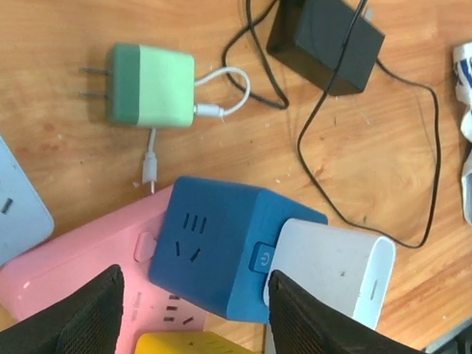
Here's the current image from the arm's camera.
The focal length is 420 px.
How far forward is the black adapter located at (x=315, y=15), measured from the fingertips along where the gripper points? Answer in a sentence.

The black adapter located at (x=315, y=15) lies ahead of the gripper tips, along the gripper axis, by 18.4 centimeters.

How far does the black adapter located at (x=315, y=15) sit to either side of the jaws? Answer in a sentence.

Centering the tool tip on the black adapter located at (x=315, y=15) calls for a sideways translation of 7.2 centimeters to the right.

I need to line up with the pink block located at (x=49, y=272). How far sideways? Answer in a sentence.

To be in line with the pink block located at (x=49, y=272), the fingertips should slide 6.6 centimeters to the left.

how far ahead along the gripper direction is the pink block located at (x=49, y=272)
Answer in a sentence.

Along the gripper's pointing direction, the pink block located at (x=49, y=272) lies ahead of the fingertips by 1.9 centimeters.

